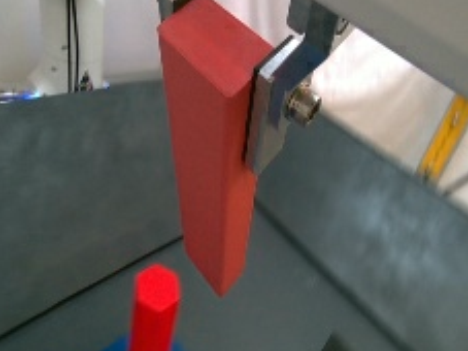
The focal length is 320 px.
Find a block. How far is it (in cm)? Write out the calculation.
Location: (157, 290)
Opposite edges: (132, 330), (173, 334)
Size in pixels = √((173 − 132)² + (334 − 330)²) = 41 px
True size ≈ 3.7 cm
Distance from the camera = focal length × true size ÷ size in pixels = 320 × 3.7 ÷ 41 = 28.9 cm
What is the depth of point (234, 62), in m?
0.115
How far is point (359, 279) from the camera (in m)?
0.558
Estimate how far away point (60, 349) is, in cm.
38.7
